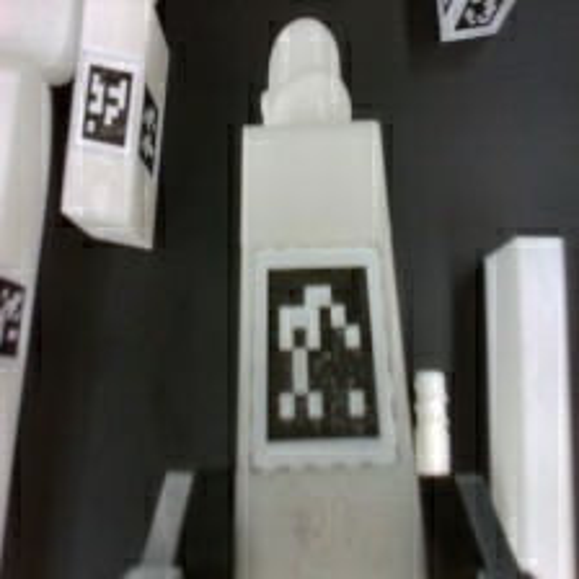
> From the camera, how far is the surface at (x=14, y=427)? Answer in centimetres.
That's 18.7 centimetres.
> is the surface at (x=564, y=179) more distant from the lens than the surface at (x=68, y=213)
Yes
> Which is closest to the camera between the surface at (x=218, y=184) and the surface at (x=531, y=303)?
The nearer one is the surface at (x=531, y=303).
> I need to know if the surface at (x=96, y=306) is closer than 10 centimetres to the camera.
No
